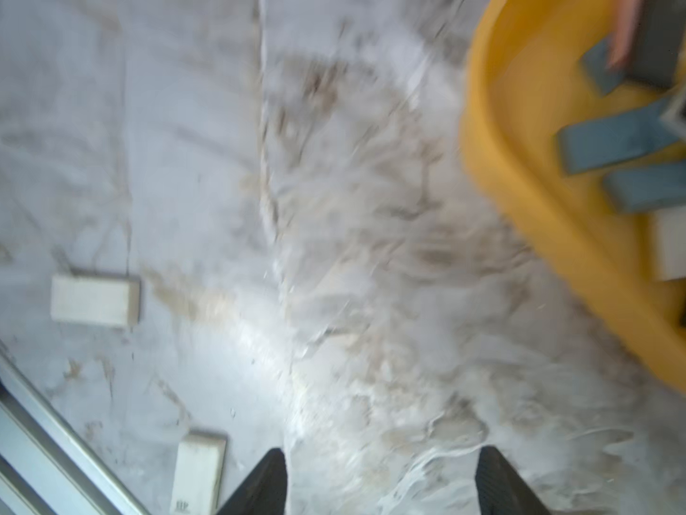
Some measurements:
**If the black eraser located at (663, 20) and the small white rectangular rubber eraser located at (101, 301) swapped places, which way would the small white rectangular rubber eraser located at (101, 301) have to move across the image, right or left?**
right

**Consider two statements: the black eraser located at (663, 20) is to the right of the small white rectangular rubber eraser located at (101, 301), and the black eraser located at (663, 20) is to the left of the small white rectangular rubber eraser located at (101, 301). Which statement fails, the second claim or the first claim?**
the second claim

